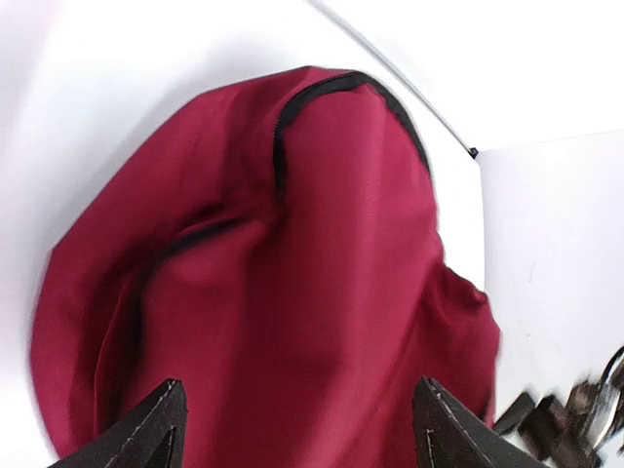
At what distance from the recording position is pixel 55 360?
0.127m

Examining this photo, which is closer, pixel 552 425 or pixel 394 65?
pixel 552 425

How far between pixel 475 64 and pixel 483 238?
40.2 cm

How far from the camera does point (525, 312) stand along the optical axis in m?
0.607

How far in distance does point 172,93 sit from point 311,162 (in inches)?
4.33

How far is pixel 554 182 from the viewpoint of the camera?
0.600m

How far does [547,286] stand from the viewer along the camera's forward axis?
582 mm

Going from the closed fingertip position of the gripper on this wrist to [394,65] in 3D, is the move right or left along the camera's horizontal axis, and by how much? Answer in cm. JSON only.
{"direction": "right", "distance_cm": 13.6}

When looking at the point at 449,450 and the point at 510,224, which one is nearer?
the point at 449,450

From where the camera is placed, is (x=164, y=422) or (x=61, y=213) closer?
(x=164, y=422)

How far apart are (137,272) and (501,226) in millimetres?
759

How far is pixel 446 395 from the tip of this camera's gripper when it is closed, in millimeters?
42

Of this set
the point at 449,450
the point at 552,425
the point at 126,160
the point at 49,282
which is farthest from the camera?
the point at 552,425

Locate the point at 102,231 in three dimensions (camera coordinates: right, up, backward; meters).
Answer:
(-0.105, -0.002, -0.152)

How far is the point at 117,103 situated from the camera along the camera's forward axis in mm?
165

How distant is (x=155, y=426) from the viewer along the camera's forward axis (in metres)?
0.068

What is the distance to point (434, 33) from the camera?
37.4cm

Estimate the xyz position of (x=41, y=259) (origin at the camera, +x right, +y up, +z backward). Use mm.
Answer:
(-132, -16, -130)

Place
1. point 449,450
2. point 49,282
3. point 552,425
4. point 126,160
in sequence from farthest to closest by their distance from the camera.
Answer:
point 552,425
point 126,160
point 49,282
point 449,450

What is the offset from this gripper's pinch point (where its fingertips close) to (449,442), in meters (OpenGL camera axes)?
(0.037, -0.002, 0.027)

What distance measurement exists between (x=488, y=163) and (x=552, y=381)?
53.7 centimetres

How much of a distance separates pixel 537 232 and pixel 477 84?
0.371 m

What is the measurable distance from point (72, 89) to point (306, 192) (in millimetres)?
145

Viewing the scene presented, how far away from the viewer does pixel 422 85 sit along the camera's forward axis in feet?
1.644

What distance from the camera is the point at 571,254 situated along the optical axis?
1.813 feet

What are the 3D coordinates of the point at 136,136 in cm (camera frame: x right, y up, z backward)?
(-9.8, 5.3, -17.3)

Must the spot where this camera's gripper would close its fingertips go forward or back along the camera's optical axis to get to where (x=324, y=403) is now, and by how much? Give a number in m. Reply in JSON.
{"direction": "forward", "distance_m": 0.041}
